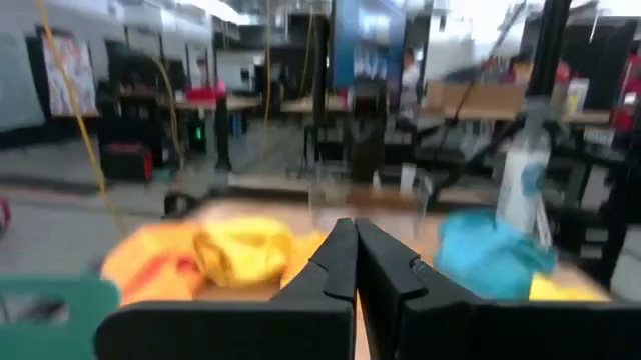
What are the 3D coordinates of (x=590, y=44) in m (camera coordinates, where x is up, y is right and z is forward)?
(1.194, 2.298, 2.762)

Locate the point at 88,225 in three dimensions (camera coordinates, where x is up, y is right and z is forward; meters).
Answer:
(-0.346, -1.912, 2.618)

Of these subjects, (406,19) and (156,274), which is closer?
(156,274)

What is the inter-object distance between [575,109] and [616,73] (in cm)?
63.6

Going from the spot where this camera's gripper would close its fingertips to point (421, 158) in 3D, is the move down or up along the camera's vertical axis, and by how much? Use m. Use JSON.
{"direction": "up", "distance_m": 0.104}

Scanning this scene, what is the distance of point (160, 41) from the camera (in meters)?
4.91

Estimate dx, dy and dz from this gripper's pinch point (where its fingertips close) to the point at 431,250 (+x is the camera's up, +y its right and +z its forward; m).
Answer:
(-0.104, 0.186, 0.481)

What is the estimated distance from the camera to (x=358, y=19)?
4.205 feet

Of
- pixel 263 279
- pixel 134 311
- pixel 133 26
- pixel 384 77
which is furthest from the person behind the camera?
pixel 133 26

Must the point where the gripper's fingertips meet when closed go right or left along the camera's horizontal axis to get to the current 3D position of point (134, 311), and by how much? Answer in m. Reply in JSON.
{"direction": "left", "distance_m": 0.031}

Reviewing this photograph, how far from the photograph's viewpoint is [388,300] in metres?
0.07

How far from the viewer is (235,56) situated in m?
5.22

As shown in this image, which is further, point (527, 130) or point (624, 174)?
point (624, 174)

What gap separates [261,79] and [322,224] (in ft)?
16.68

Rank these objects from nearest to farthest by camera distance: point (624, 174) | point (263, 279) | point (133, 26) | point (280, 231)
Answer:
point (263, 279) → point (280, 231) → point (624, 174) → point (133, 26)

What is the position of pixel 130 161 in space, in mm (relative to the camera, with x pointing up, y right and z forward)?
(247, -2197, 3677)

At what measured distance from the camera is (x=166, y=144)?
4.15 m

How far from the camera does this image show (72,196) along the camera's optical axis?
3227 mm

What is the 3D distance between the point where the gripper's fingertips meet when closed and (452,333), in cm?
6.9

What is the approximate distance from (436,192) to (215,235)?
1.693 feet

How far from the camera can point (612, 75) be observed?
2.64 meters

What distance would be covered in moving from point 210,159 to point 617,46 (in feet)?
15.33

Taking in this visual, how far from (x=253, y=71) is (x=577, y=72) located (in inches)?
167.63

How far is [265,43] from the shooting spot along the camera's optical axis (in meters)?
5.20

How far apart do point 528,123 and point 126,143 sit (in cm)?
430.1

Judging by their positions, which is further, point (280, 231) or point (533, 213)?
point (533, 213)

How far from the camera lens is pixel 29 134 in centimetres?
463.1
